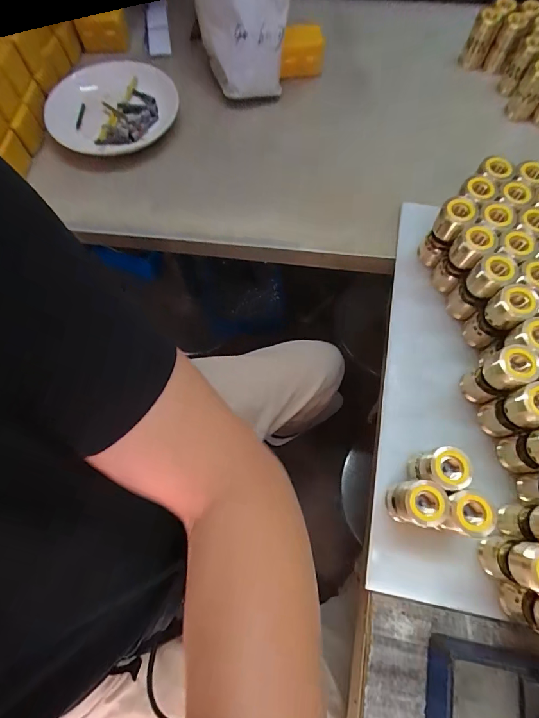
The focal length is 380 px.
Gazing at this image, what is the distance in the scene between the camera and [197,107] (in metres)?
0.669

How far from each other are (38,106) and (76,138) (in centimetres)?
6.7

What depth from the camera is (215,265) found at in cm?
130.1

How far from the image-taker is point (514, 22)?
0.610 meters

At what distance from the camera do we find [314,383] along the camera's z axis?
2.005 feet

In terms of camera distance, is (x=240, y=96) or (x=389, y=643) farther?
(x=240, y=96)

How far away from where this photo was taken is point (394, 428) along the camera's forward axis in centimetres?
46.3

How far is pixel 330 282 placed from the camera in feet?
3.891

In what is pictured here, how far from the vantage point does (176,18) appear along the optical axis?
2.038ft

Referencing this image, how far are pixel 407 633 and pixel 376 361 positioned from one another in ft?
3.171

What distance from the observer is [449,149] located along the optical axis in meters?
0.726

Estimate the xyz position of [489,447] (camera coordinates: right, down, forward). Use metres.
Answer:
(0.259, 0.105, 0.444)

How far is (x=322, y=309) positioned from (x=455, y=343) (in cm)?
79.4

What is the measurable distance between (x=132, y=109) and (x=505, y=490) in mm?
742

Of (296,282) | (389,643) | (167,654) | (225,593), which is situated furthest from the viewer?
(296,282)

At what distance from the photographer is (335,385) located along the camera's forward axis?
2.372 ft

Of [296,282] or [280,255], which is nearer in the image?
[280,255]

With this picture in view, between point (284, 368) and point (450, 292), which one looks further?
point (284, 368)

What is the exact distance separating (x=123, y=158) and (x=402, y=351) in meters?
0.489

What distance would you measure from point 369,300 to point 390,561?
0.900 metres

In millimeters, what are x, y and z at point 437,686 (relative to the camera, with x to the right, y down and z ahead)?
(154, 301, 346)

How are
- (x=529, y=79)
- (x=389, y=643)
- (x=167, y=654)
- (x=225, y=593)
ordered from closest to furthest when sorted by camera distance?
1. (x=225, y=593)
2. (x=389, y=643)
3. (x=167, y=654)
4. (x=529, y=79)

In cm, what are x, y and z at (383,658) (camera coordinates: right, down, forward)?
(11.3, 29.7, 37.3)
